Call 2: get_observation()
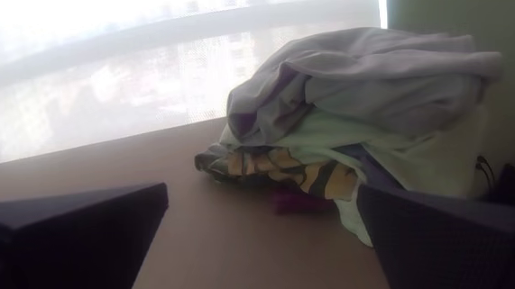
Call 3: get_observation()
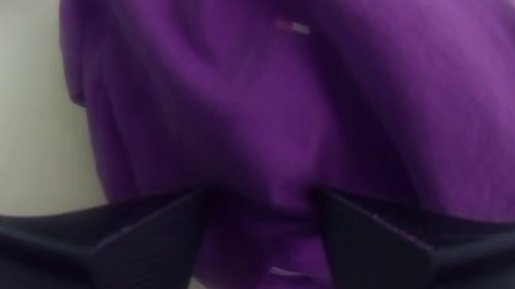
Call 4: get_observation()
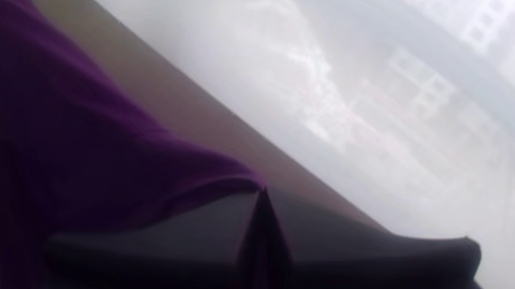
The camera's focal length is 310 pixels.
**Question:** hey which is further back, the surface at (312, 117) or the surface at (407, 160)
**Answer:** the surface at (312, 117)

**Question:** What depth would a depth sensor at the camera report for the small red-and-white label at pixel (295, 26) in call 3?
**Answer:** approximately 8.4 cm

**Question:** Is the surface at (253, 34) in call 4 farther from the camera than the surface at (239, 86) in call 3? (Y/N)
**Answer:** Y

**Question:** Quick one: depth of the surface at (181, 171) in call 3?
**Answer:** approximately 10.4 cm

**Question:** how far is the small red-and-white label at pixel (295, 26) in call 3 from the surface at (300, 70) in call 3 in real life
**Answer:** approximately 1.3 cm

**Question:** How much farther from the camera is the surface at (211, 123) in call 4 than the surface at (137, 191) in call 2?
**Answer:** 38.3 cm

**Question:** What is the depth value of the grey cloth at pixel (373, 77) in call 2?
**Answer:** approximately 21.8 cm

